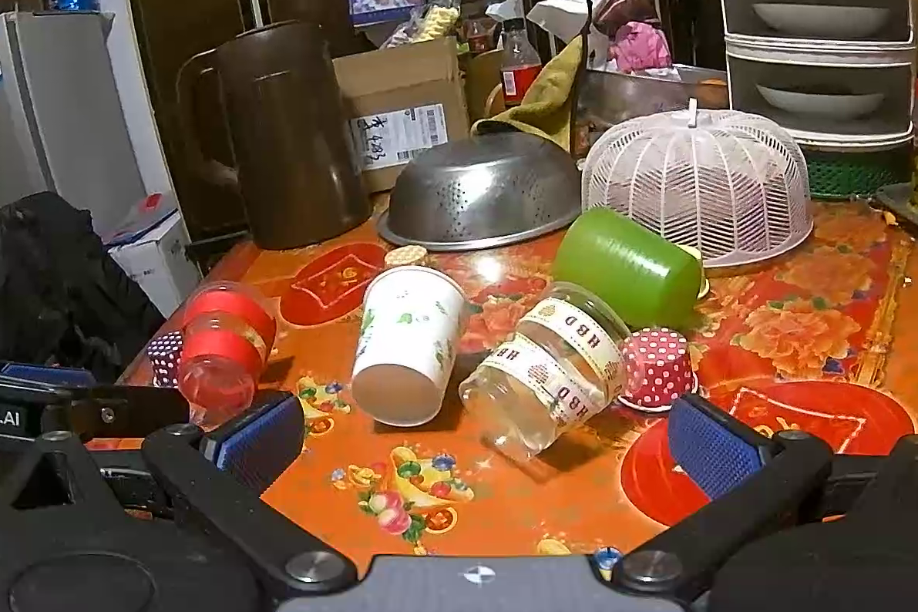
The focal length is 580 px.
Input: What's the camera's distance to the brown jug in millimeters? Use a full sentence.
Output: The z-distance from the camera to the brown jug is 614 mm.
Input: Give me the width of the white paper cup seen at column 411, row 307, please. (Unit: millimeters) Use a full sentence.
Output: A gripper closing on the white paper cup seen at column 411, row 307 needs an opening of about 54 mm.
Input: In this picture, how far from the camera is the white paper cup seen at column 411, row 307 in millimeters? Use a full sentence.
Output: The white paper cup seen at column 411, row 307 lies at roughly 324 mm from the camera.
Input: how big is the white paper cup seen at column 411, row 307 lengthwise
(Unit: millimeters) Use a full sentence.
Output: The object referred to as the white paper cup seen at column 411, row 307 is roughly 95 mm long.
